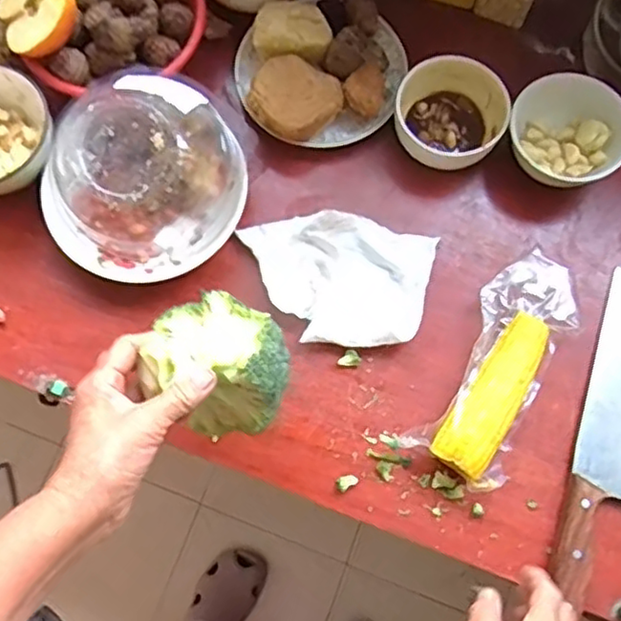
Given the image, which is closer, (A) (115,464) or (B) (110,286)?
(A) (115,464)

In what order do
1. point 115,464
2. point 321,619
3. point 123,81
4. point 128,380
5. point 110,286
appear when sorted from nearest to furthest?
point 115,464
point 128,380
point 123,81
point 110,286
point 321,619

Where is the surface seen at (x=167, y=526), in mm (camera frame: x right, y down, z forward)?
(-265, 401, 1233)

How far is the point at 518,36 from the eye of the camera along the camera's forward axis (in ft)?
2.274

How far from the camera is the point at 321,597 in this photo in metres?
1.209

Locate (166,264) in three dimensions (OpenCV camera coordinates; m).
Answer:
(-0.133, -0.043, 0.615)

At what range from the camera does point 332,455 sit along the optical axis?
0.586 m

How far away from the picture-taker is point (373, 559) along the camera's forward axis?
4.003ft

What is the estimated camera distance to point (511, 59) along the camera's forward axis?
699mm

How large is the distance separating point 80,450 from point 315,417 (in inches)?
9.65

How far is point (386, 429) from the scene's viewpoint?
0.592 metres

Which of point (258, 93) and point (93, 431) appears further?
point (258, 93)

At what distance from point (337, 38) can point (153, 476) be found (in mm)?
885

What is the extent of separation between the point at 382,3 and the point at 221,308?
0.411 meters

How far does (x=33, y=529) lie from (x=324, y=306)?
31.7cm

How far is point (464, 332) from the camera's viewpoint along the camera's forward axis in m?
0.623

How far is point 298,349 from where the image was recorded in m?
0.605

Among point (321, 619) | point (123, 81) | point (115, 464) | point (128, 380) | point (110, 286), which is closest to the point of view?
point (115, 464)

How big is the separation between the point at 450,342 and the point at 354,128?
22.6 cm

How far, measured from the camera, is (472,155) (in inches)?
24.07

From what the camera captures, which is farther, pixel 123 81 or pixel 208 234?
pixel 208 234

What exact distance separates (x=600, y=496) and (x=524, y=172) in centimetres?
30.8

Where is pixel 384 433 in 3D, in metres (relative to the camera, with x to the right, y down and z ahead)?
(0.066, 0.109, 0.590)
